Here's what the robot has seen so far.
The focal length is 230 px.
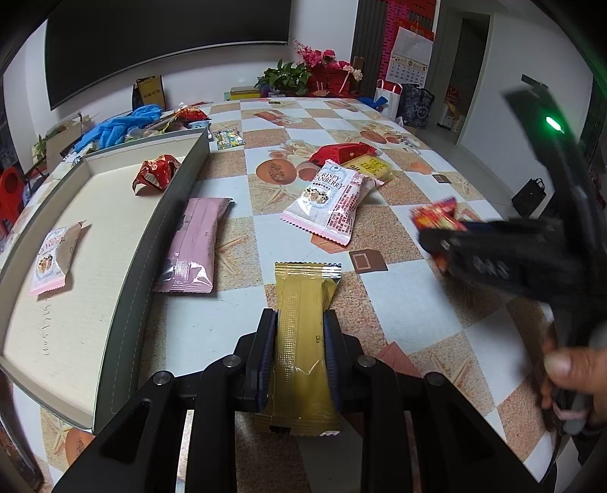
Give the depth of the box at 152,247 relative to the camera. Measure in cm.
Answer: 12.3 centimetres.
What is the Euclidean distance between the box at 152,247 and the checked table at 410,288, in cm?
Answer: 17.1 centimetres.
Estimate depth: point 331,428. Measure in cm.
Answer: 7.6 centimetres.
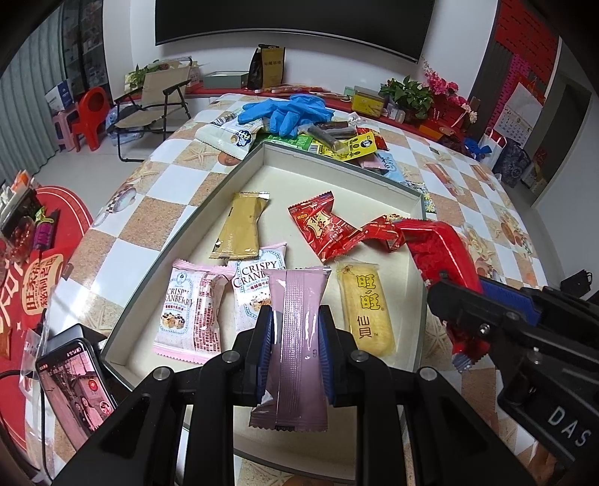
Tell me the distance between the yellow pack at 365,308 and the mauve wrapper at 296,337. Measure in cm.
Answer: 8.3 centimetres.
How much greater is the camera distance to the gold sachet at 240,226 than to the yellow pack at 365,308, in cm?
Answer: 2.7 centimetres.
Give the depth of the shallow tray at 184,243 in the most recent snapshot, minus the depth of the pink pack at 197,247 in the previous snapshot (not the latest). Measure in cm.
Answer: 4.0 centimetres.
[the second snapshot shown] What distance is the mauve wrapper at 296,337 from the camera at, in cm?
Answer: 10.5 centimetres.
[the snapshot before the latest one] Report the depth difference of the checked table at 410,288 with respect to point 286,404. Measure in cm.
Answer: 6.4 centimetres.
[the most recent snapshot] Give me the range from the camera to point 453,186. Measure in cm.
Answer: 32.8 centimetres.
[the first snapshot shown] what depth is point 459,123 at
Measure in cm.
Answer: 245.5 centimetres.
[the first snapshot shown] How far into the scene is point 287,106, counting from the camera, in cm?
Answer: 40.0 centimetres.
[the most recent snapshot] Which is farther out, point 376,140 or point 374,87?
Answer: Point 374,87.
